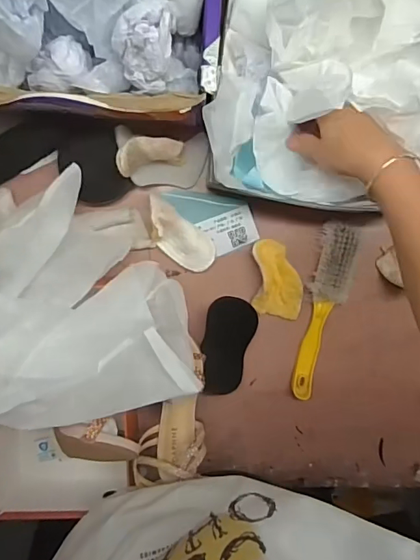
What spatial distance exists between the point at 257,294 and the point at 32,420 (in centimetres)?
31.1

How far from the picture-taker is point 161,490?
0.456 metres

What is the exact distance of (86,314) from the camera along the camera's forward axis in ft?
1.559

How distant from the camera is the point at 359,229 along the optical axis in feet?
1.868

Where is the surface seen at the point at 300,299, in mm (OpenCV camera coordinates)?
(118, 26, 602)

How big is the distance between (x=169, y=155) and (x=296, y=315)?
260 mm

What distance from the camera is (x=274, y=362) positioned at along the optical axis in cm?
62.1

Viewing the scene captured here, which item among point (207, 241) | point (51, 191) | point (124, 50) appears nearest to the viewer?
point (124, 50)

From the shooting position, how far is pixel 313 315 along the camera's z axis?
60.6 cm

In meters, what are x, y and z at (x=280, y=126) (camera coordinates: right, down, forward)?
(0.076, -0.165, 0.502)

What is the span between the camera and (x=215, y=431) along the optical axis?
2.051ft

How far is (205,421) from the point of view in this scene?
2.038 ft

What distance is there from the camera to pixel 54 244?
1.599ft

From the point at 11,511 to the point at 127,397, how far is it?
26.3 centimetres

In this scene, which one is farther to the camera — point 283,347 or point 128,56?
point 283,347

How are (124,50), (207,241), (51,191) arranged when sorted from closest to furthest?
(124,50)
(51,191)
(207,241)

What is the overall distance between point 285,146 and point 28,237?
29.7cm

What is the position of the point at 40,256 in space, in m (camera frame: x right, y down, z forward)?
(-0.176, -0.024, 0.477)

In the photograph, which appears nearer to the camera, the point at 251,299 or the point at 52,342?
the point at 52,342

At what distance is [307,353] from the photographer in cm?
61.4

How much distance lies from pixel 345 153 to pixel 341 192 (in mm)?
66

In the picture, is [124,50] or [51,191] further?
[51,191]

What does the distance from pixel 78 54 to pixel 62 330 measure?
0.266m
